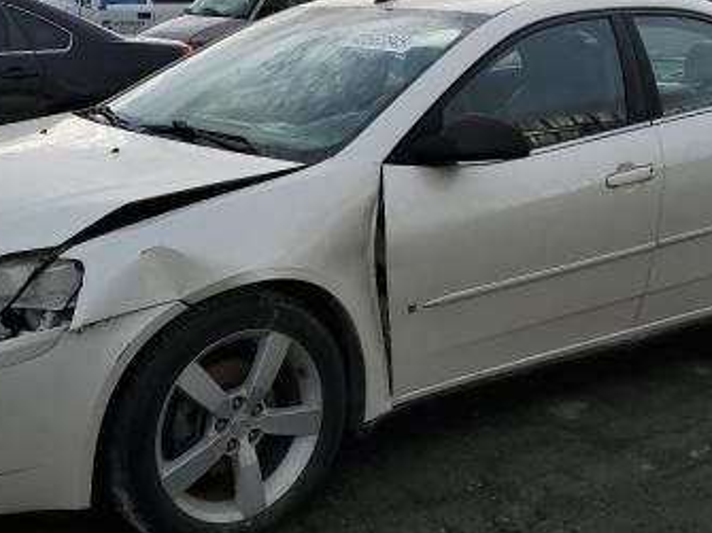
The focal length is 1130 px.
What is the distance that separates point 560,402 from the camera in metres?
4.27

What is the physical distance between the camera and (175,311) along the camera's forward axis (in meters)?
2.83

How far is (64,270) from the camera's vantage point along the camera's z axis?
9.01 ft

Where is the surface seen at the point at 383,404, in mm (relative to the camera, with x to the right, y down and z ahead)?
(83, 413, 3368)

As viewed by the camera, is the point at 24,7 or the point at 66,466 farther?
the point at 24,7

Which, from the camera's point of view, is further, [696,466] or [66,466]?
[696,466]

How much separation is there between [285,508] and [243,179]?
0.94 metres

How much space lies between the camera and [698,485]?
3.61 m

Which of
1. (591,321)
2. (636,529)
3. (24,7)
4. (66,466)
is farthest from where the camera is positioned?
(24,7)

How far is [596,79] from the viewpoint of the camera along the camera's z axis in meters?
3.96

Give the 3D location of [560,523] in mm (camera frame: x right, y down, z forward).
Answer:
(602, 758, 3330)

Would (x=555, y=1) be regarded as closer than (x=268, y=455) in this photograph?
No

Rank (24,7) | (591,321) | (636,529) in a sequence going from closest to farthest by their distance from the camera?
1. (636,529)
2. (591,321)
3. (24,7)

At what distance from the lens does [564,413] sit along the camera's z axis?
13.7 ft

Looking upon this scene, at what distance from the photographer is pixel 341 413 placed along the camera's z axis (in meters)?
3.24

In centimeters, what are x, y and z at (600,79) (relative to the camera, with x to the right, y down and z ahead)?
(86, -66, 397)

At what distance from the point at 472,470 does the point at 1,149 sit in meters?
1.84

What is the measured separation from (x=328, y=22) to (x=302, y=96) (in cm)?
62

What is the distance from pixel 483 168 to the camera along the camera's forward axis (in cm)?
350

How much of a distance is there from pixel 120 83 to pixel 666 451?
16.6 feet

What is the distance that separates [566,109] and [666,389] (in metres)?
1.29

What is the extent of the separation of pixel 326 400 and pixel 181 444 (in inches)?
17.2

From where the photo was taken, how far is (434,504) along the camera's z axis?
3435mm
